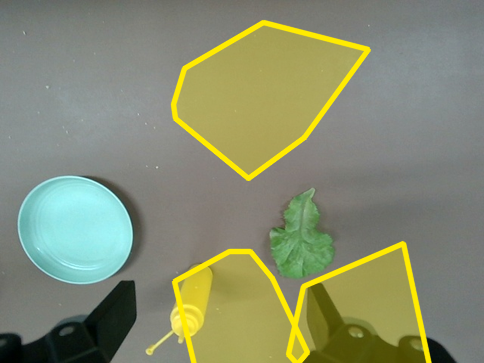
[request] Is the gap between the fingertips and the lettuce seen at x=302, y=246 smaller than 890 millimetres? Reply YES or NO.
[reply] YES
